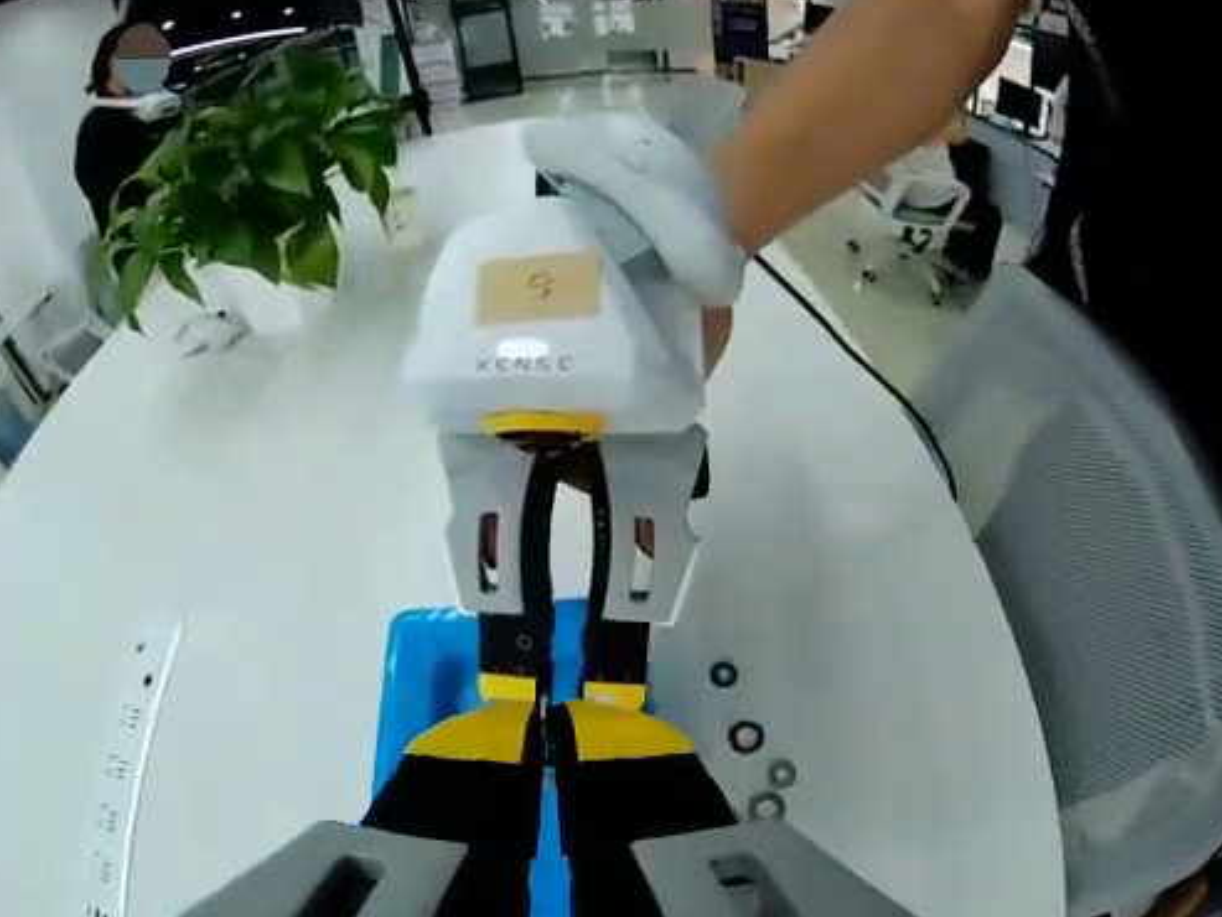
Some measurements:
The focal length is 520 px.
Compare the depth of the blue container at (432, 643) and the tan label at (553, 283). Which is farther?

the blue container

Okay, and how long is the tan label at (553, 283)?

around 2.4 centimeters

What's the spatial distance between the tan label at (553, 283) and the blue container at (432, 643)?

around 21.1 centimeters

